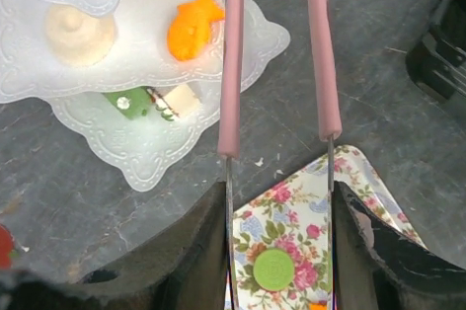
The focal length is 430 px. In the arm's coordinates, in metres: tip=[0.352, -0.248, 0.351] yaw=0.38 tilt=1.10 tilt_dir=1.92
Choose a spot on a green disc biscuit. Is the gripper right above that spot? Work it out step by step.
Green disc biscuit: pixel (274, 264)
Going straight down, the gripper lands at: (264, 219)
Offset right in the image ≈ 0.011 m
Offset up in the image ≈ -0.048 m
Image right, in the arm's axes = (cos(yaw), sin(yaw)) = (cos(0.38), sin(0.38)) = (0.929, 0.371)
Image up, in the arm's axes = (-sin(yaw), cos(yaw)) = (-0.371, 0.929)
Move = offset right * image right + offset up * image up = 0.011 * (0.929, 0.371) + (-0.048) * (-0.371, 0.929) = (0.028, -0.041) m
New position = tip + move = (0.352, -0.248) + (0.028, -0.041) = (0.380, -0.289) m
Length of the move = sqrt(0.028^2 + (-0.041)^2) = 0.050 m
Lined up (within 0.02 m)? 0.050 >= 0.02, so no
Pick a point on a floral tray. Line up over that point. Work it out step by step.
Floral tray: pixel (280, 221)
Going straight down, the gripper lands at: (264, 219)
Offset right in the image ≈ 0.019 m
Offset up in the image ≈ -0.002 m
Image right, in the arm's axes = (cos(yaw), sin(yaw)) = (cos(0.38), sin(0.38)) = (0.929, 0.371)
Image up, in the arm's axes = (-sin(yaw), cos(yaw)) = (-0.371, 0.929)
Move = offset right * image right + offset up * image up = 0.019 * (0.929, 0.371) + (-0.002) * (-0.371, 0.929) = (0.018, 0.005) m
New position = tip + move = (0.352, -0.248) + (0.018, 0.005) = (0.370, -0.243) m
Length of the move = sqrt(0.018^2 + 0.005^2) = 0.019 m
Lined up before moving (within 0.02 m)? 0.019 < 0.02, so yes
